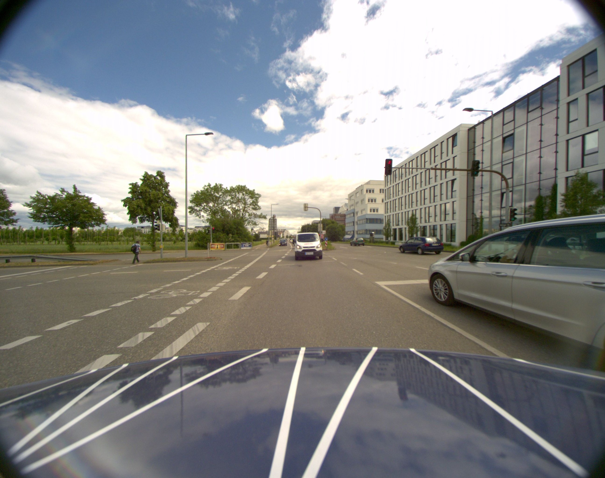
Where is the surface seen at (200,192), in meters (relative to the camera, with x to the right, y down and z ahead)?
(-18.94, -8.96, 38.96)

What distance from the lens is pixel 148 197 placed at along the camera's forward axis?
27124mm

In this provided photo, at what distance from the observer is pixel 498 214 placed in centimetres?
3024

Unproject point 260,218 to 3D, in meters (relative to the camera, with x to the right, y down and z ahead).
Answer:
(-9.60, -5.20, 47.45)

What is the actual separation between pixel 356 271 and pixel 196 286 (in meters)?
6.87

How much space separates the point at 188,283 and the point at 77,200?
3210 cm

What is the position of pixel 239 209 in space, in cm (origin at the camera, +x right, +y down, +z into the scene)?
(-1430, -699, 4723)

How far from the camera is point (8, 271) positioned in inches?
605

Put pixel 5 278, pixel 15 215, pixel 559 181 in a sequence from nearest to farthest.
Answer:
pixel 5 278, pixel 559 181, pixel 15 215

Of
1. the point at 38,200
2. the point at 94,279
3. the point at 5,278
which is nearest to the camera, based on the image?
the point at 94,279

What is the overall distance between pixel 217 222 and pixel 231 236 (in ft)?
10.6

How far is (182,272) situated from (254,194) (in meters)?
34.7

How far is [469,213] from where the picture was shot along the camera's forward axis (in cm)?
3259

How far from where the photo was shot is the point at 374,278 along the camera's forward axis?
8.23m

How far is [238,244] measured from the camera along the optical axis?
37.7 m

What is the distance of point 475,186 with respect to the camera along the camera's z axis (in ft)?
107

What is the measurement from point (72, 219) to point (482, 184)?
5606 centimetres

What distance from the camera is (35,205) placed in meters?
26.5

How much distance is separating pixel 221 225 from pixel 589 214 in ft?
133

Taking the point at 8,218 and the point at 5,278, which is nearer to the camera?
the point at 5,278

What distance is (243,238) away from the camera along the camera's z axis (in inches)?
1540

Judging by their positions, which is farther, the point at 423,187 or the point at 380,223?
the point at 380,223

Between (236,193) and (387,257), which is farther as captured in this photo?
(236,193)
